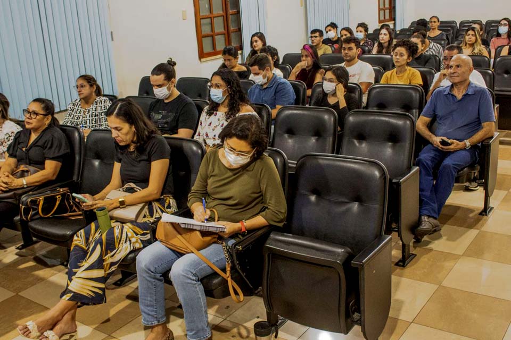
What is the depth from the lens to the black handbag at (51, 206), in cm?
342.4
